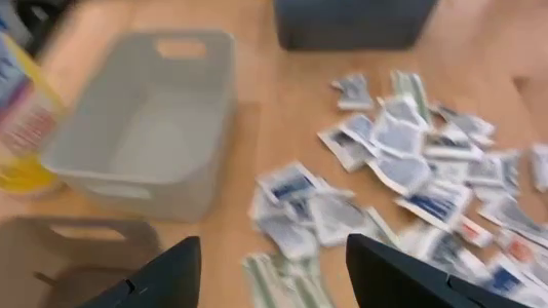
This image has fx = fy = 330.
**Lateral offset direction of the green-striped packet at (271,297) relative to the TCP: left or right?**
right

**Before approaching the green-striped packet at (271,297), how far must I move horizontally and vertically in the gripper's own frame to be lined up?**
right 1.4 cm, down 12.0 cm

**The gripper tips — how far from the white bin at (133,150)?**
30.0 cm

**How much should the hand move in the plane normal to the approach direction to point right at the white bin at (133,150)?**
left 13.1 cm, down 3.2 cm

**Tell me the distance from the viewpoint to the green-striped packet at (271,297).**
27.0 cm

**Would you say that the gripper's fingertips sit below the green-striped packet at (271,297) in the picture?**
no

